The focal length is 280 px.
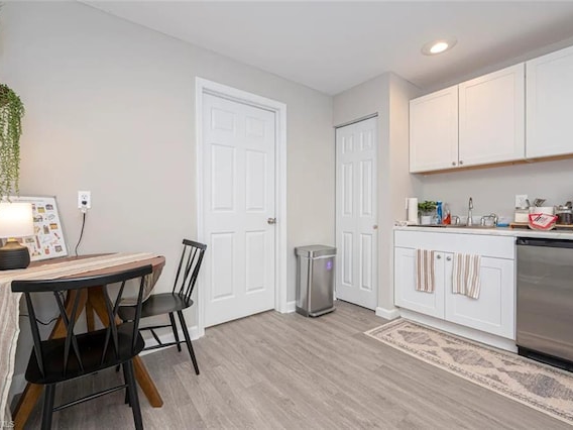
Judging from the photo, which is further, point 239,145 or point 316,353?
point 239,145

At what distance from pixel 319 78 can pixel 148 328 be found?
2.85 m

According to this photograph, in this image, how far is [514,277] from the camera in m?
2.08

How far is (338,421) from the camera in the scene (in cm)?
148

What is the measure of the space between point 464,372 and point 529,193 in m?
1.73

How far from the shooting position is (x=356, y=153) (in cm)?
324

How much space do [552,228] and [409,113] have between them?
66.2 inches

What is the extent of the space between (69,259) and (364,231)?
8.69 ft

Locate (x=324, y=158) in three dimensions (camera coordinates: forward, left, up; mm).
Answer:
(3401, -470, 691)

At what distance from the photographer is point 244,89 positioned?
9.01 feet

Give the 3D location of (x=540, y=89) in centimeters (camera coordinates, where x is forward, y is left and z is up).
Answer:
(215, -203, 100)

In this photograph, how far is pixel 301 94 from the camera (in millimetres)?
3177

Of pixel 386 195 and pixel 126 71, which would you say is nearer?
pixel 126 71

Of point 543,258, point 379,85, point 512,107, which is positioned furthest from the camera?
point 379,85

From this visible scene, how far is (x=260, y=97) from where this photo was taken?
285 cm

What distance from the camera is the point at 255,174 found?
9.56ft

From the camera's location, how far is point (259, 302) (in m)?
3.00

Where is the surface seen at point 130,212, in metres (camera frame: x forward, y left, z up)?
(2.16, 1.19, 0.02)

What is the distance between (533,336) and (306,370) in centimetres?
169

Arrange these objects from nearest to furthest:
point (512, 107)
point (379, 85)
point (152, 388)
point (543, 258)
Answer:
point (152, 388) → point (543, 258) → point (512, 107) → point (379, 85)

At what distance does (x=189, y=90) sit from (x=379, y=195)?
6.90ft

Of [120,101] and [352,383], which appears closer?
[352,383]

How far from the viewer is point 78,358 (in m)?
1.23
